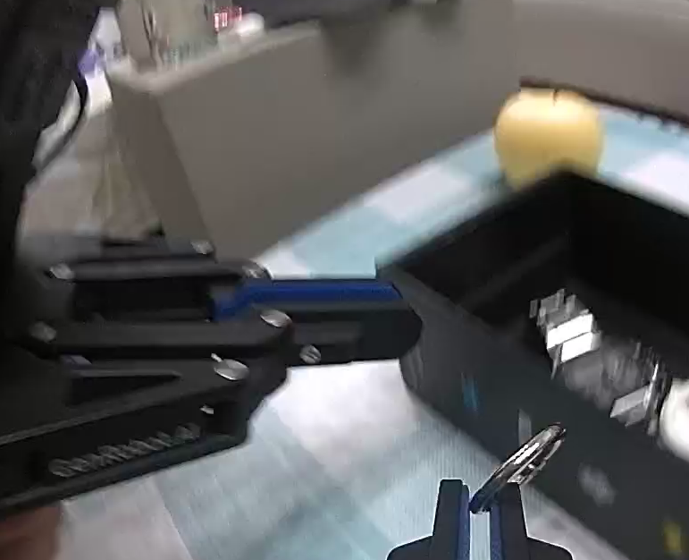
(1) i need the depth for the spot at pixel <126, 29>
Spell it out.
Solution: Forty-seven centimetres.
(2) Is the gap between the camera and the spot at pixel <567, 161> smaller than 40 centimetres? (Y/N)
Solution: Y.
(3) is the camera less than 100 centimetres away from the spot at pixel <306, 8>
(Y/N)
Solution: Y.
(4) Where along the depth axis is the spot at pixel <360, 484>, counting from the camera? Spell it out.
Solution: Twenty-two centimetres.
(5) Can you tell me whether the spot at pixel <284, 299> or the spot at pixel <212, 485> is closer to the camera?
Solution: The spot at pixel <284, 299>.
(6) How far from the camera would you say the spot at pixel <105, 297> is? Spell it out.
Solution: Sixteen centimetres.
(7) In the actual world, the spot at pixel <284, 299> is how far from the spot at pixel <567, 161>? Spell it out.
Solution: Twenty-five centimetres.
